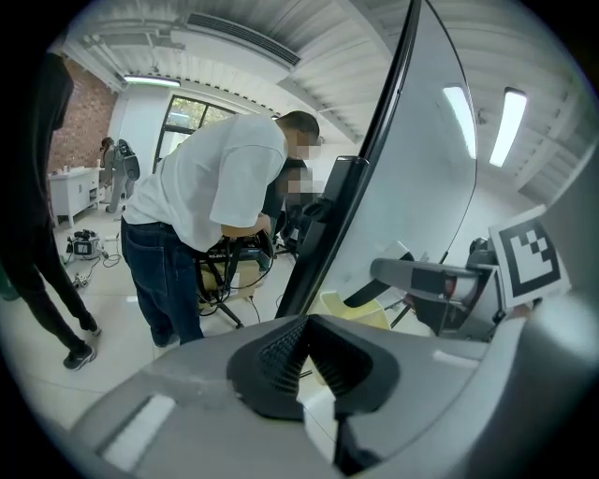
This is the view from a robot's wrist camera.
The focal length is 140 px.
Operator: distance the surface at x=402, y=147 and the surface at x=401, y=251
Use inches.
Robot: 5.2 inches
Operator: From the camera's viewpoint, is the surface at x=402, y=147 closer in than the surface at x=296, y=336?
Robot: no
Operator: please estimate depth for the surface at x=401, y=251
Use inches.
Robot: 5.5 inches
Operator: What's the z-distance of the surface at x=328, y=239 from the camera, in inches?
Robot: 5.5 inches
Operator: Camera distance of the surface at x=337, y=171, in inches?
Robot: 5.0 inches
